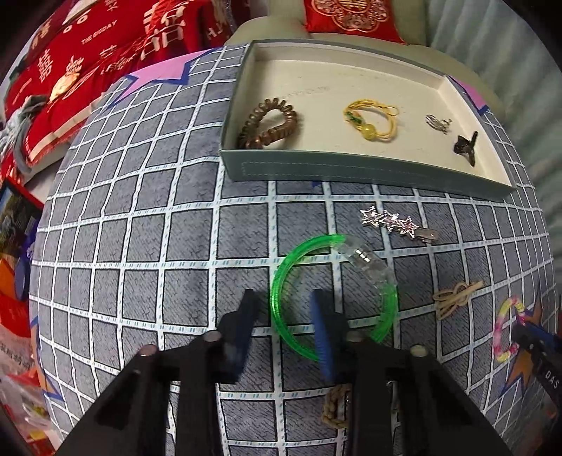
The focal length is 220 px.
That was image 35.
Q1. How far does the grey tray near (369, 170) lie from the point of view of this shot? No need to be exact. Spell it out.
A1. Thirteen centimetres

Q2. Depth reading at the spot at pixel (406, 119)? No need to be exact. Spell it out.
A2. Seventeen centimetres

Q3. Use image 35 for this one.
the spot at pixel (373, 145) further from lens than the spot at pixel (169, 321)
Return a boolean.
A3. True

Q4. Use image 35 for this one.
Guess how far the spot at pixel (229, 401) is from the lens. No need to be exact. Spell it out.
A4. Ten centimetres

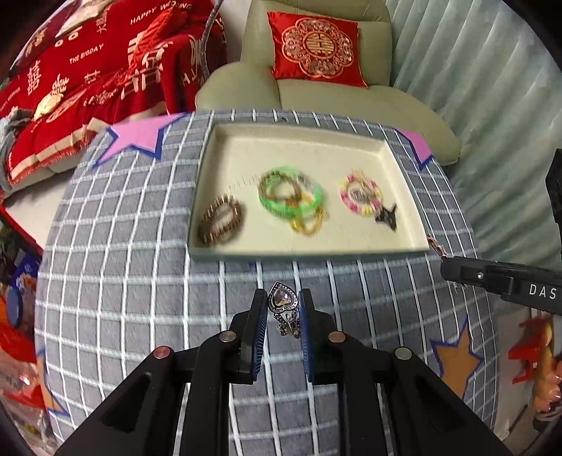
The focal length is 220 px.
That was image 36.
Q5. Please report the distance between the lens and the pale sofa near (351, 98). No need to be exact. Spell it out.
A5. Sixty-three centimetres

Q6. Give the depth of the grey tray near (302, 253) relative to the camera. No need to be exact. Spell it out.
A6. Twenty-three centimetres

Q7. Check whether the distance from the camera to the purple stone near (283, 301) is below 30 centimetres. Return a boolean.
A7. True

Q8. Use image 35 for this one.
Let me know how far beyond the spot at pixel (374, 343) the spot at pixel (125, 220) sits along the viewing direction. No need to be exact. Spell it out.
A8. Seven centimetres

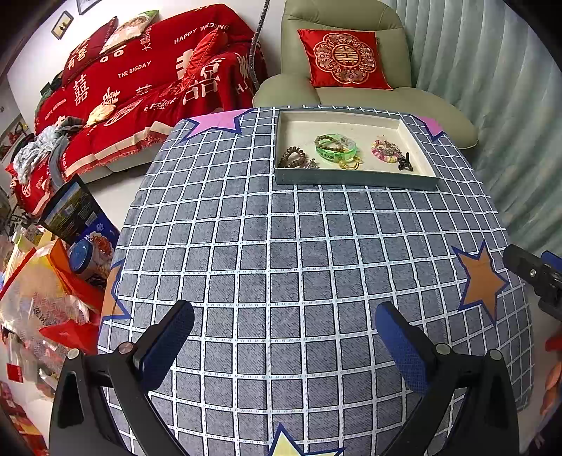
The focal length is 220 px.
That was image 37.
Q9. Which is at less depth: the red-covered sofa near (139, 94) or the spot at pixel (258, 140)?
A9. The spot at pixel (258, 140)

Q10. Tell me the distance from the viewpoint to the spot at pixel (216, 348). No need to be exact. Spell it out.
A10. Twenty-two centimetres

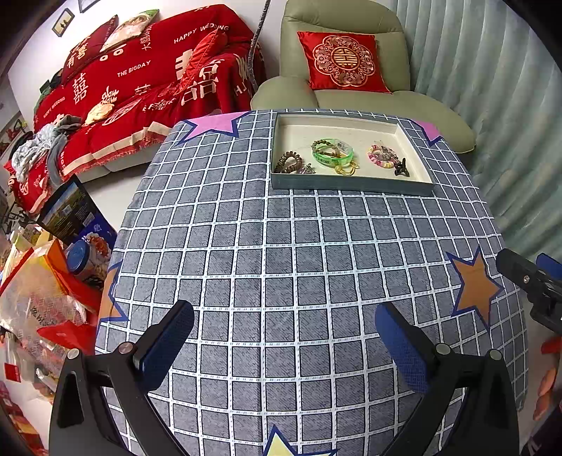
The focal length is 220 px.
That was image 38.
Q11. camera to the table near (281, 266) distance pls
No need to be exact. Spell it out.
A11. Twenty-seven centimetres

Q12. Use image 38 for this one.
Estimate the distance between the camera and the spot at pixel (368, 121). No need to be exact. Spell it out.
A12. Forty-one centimetres

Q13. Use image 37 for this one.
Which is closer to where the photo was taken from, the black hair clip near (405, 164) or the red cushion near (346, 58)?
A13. The black hair clip

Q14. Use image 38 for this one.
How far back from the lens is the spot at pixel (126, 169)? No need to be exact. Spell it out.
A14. One hundred fifteen centimetres

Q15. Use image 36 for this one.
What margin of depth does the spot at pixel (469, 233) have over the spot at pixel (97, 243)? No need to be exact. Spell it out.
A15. Ten centimetres

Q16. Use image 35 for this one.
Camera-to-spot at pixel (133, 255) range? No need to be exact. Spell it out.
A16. Thirteen centimetres

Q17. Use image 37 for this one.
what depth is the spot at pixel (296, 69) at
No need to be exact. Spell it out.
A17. Eighty-seven centimetres

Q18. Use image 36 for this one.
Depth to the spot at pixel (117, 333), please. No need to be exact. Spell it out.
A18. Sixteen centimetres

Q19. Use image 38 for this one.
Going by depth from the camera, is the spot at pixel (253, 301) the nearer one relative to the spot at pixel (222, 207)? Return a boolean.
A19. True

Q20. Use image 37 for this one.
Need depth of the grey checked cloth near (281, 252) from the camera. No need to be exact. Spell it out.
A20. Twenty-seven centimetres

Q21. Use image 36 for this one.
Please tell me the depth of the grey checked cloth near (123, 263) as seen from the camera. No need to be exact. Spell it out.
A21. Twenty centimetres

